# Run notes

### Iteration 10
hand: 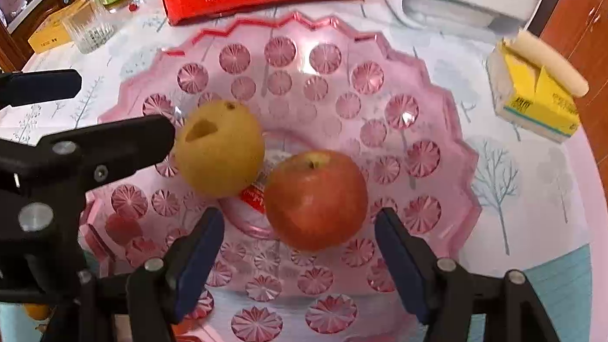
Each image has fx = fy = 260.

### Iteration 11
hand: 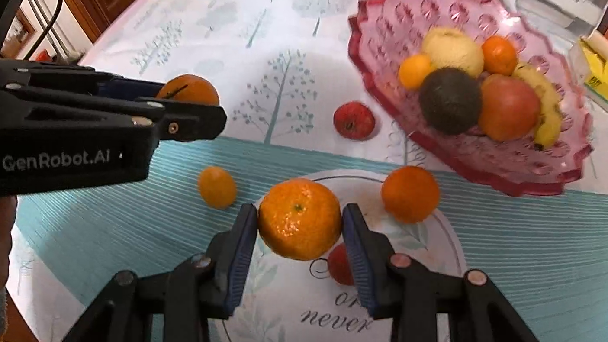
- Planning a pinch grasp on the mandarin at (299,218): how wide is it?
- 1.4 inches.
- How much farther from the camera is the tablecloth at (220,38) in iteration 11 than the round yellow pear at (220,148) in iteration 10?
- 6.9 inches.
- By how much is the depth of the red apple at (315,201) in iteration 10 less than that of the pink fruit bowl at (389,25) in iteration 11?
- 4.2 inches.
